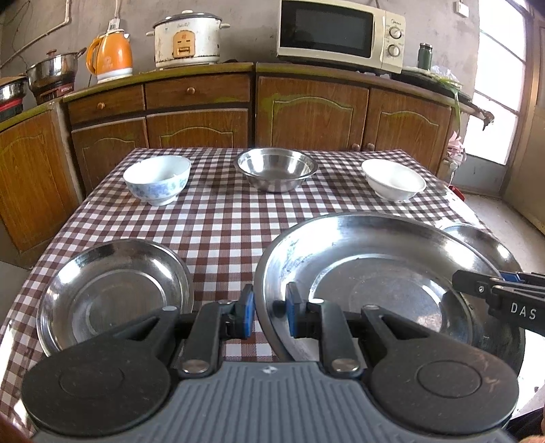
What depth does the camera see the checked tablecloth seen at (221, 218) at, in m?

About 0.416 metres.

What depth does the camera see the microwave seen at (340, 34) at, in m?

About 0.652 metres.

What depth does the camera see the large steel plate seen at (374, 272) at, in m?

About 0.196 metres.

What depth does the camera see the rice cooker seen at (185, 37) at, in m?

About 0.668 metres.

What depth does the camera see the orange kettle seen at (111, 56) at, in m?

About 0.671 metres.

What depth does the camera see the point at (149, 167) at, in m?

About 0.451 metres.

